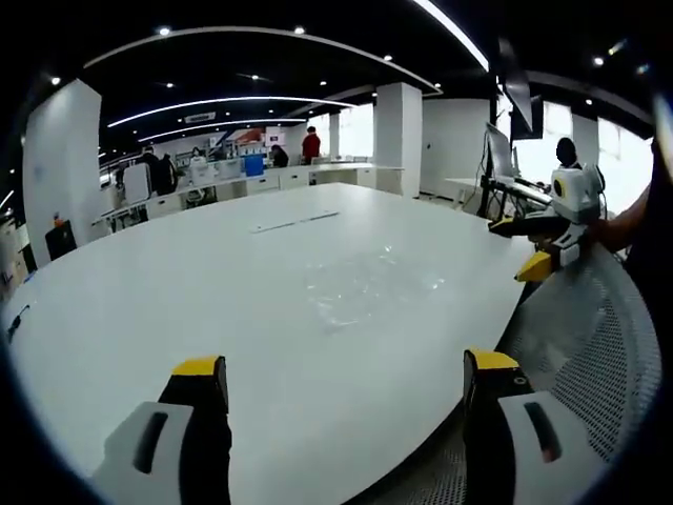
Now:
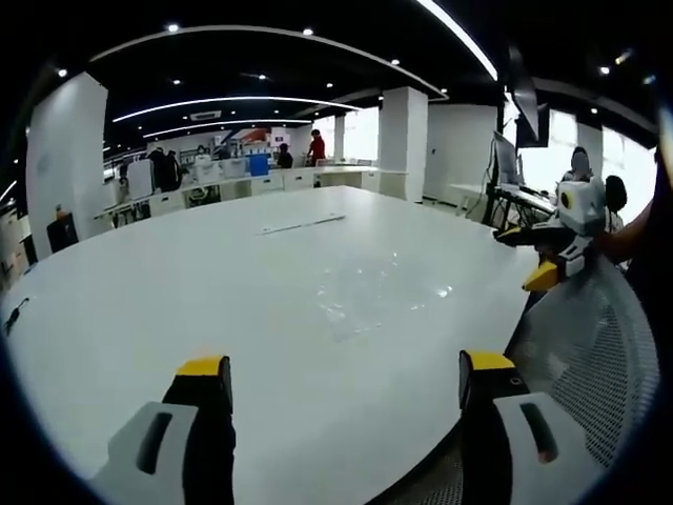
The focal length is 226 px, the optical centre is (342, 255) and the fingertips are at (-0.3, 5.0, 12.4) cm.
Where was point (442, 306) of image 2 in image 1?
[436, 300]
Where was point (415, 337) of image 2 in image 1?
[410, 330]
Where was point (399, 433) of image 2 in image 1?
[393, 426]
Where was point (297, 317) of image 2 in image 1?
[291, 313]
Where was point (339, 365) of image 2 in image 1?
[333, 360]
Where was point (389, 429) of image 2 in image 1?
[383, 422]
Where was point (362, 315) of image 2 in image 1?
[357, 310]
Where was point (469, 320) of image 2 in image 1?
[463, 313]
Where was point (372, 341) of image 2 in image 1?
[367, 337]
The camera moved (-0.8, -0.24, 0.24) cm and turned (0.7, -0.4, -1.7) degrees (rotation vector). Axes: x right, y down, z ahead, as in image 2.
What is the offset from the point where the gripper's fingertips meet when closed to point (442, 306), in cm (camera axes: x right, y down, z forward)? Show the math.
Match in image 1: (436, 300)
Lens distortion: small
Corrected for the turn = (436, 300) rotated by (-0.7, 0.4, 1.7) degrees = (437, 306)
Shift in x = 437 - 442 = -5 px, too small to triangulate
Depth ~ 31.4 cm
Right of the camera ~ 15.2 cm
Down from the camera ~ 7.9 cm
From the fingertips = (right, down, depth) - fingertips = (15.2, 7.9, 31.4) - (-0.3, 5.0, 12.4) = (15.5, 2.9, 19.0) cm
Between the fingers? no
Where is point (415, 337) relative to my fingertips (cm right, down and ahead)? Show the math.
Match in image 1: (410, 330)
Lens distortion: small
Corrected for the turn = (410, 330) rotated by (-0.7, 0.4, 1.7) degrees = (410, 335)
Shift in x = 410 - 415 = -5 px, too small to triangulate
Depth ~ 25.9 cm
Right of the camera ~ 9.2 cm
Down from the camera ~ 10.3 cm
From the fingertips = (right, down, depth) - fingertips = (9.2, 10.3, 25.9) - (-0.3, 5.0, 12.4) = (9.5, 5.3, 13.5) cm
Between the fingers? no
